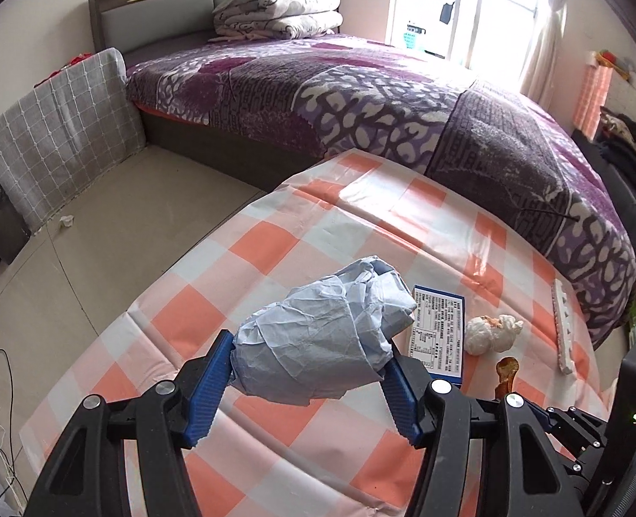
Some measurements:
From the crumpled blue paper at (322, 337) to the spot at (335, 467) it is 5.8 inches.
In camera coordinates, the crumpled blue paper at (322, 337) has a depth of 3.5 inches.
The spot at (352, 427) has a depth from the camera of 7.1 inches.
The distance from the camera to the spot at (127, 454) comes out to 5.4 inches.
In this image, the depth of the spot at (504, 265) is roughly 11.3 inches.
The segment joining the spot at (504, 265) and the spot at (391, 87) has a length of 15.4 inches.
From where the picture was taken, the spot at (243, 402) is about 7.3 inches away.
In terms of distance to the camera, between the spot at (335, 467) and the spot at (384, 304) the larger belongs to the spot at (335, 467).
